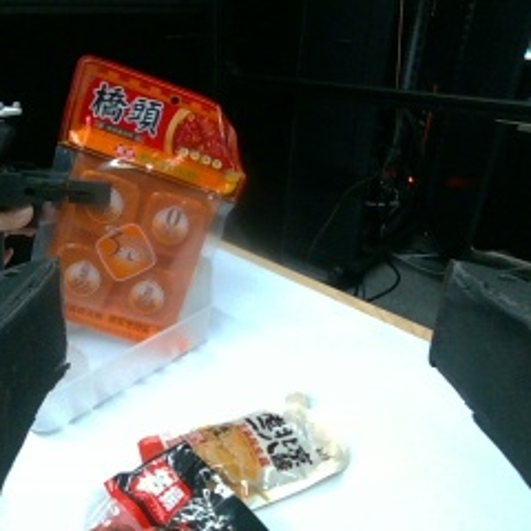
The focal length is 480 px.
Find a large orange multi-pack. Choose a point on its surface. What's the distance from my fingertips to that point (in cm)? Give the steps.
Where the fingertips would meet: at (238, 292), depth ~ 11.2 cm
Large orange multi-pack: at (147, 133), depth ~ 46.6 cm
Forward = object depth - fingertip depth = 46.6 - 11.2 = 35.4 cm
Right of the fingertips ~ -6.0 cm
Down from the fingertips ~ -13.3 cm
Total distance = sqrt(forward**2 + right**2 + down**2) = sqrt(35.4**2 + (-6.0)**2 + (-13.3)**2) = 38.3 cm
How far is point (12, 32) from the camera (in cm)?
119.8
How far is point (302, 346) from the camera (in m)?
0.531
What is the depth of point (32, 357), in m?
0.083
